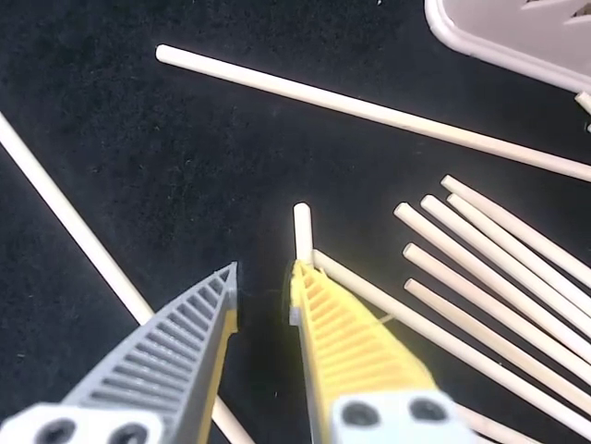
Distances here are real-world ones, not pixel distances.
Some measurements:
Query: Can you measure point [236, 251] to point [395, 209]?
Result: Just about 2.4 inches.
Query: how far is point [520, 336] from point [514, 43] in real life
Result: My estimate is 4.2 inches.
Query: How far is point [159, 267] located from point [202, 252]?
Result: Somewhere around 0.6 inches.
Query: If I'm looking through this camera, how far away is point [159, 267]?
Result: About 5.7 inches from the camera.
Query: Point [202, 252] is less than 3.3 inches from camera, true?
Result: no
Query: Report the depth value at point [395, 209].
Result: Roughly 6.1 inches from the viewpoint.
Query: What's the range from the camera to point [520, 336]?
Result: I'd estimate 5.9 inches.
